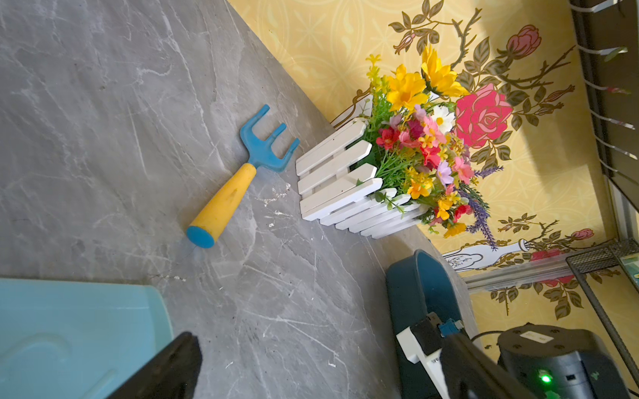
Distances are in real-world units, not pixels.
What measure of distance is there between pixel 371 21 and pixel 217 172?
35.2 cm

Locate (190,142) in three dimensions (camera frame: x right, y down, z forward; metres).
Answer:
(-0.130, -0.054, 0.256)

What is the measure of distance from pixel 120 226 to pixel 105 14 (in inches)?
7.74

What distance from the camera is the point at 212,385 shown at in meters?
0.193

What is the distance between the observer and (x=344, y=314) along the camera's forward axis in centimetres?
33.6

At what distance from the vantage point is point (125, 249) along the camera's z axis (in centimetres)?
18.4

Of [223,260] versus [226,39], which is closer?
[223,260]

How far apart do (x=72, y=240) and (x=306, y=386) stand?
22.8 cm

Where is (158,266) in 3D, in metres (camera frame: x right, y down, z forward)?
(-0.124, 0.048, 0.195)

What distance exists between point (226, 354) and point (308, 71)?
449 millimetres

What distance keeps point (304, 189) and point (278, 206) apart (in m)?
0.051

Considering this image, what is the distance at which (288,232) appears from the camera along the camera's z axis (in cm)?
31.5

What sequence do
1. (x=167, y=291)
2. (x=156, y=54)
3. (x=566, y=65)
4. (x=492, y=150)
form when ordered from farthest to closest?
(x=492, y=150) → (x=566, y=65) → (x=156, y=54) → (x=167, y=291)

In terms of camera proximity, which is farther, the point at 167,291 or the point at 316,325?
the point at 316,325

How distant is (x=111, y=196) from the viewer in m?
0.189

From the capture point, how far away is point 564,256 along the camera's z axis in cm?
74.1

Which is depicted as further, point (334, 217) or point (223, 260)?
point (334, 217)

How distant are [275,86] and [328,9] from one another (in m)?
0.146

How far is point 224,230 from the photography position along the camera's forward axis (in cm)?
24.9

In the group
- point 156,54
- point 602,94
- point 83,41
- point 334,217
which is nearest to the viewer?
point 83,41

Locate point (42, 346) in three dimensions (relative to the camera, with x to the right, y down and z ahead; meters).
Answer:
(-0.151, 0.075, 0.137)

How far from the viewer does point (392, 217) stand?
0.390m

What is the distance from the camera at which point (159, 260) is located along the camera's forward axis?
19.7cm
